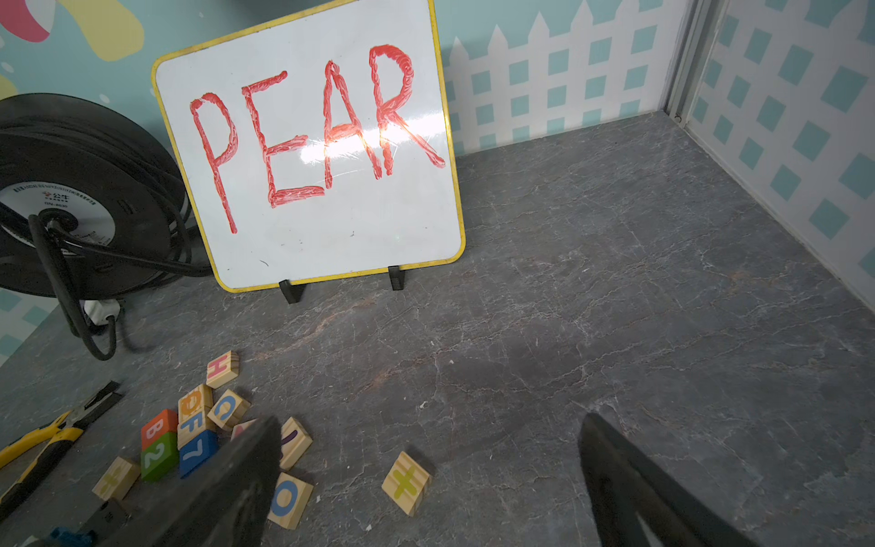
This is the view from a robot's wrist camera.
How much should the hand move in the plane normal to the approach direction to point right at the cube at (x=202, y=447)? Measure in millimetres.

Left 232 millimetres, down 204 millimetres

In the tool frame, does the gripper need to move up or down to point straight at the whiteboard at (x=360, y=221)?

Down

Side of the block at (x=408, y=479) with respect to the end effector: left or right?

Left

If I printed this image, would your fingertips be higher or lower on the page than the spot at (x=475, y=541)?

Higher

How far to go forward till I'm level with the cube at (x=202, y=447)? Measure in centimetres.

About 13.5 centimetres

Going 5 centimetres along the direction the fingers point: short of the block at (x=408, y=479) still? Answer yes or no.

Yes

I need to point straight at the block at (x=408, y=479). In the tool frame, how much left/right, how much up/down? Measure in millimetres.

Left 19 millimetres, down 166 millimetres

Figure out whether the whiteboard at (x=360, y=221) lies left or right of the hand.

Left

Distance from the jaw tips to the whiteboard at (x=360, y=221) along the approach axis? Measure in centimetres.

About 30.1 centimetres

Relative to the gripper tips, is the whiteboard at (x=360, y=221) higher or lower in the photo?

Higher

